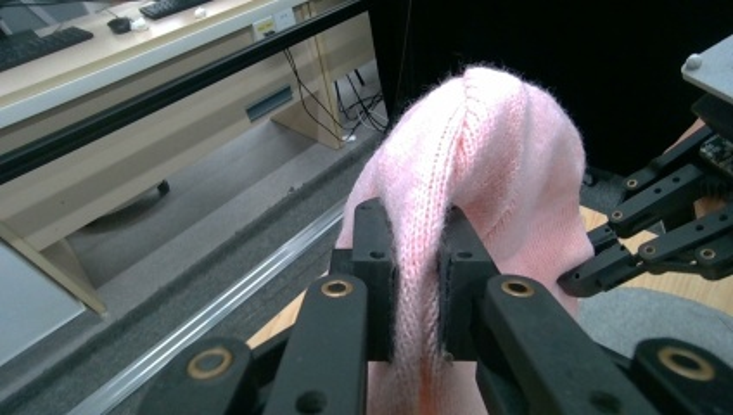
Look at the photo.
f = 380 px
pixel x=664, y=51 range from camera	102.3 centimetres.
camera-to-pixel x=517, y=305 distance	6.5 centimetres.
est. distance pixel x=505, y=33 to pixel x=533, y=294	144.8 centimetres.
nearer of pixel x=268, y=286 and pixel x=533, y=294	Pixel x=533, y=294.
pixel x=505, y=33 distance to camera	129.6 centimetres.
